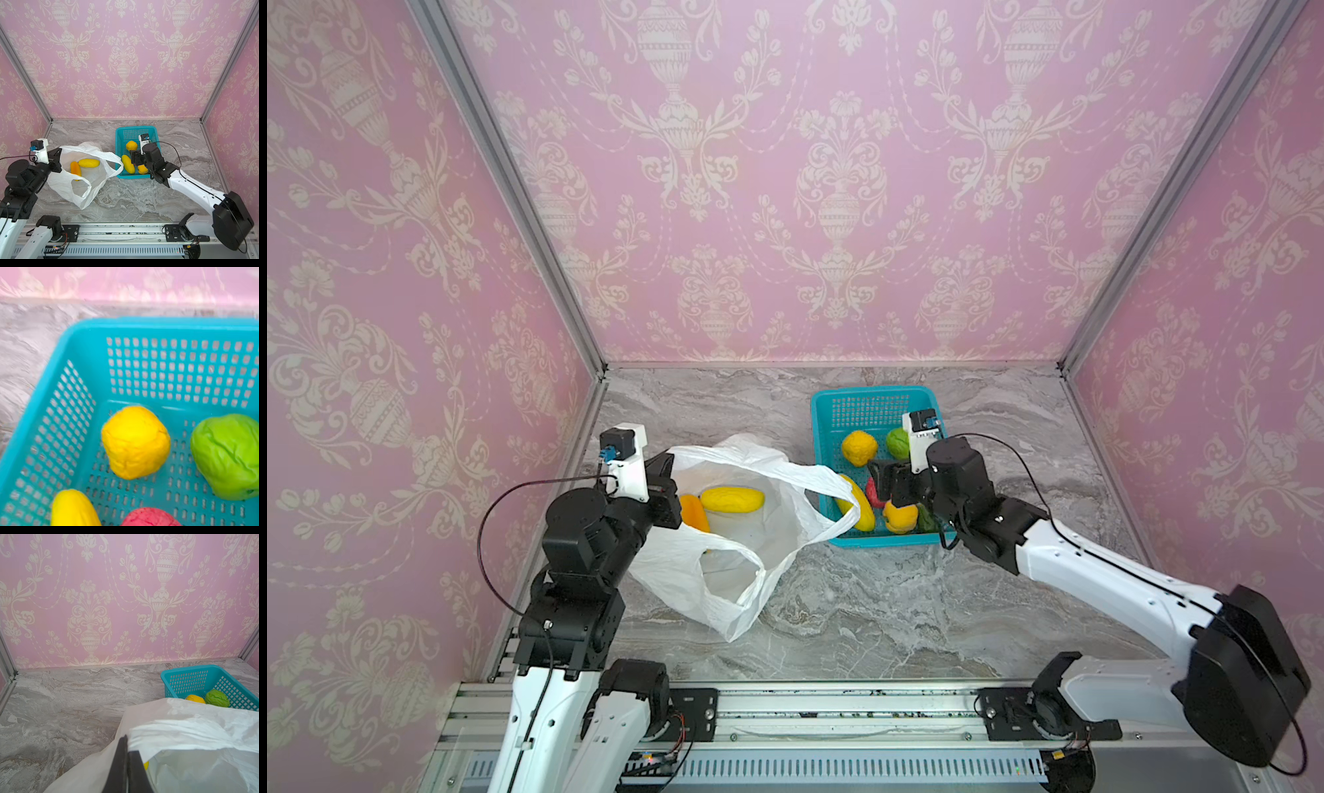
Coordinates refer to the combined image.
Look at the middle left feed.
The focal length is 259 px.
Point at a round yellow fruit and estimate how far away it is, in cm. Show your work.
Location: (136, 442)
Edge pixels: (106, 451), (167, 430)
Apparent size = sqrt((167 - 106)^2 + (451 - 430)^2) = 65 px
Actual size ≈ 6.4 cm
Depth = focal length * actual size / apparent size = 259 * 6.4 / 65 = 25.5 cm
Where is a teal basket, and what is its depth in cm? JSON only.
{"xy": [202, 325], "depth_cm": 26.5}
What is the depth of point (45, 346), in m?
0.47
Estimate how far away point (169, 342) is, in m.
0.29
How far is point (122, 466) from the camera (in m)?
0.26
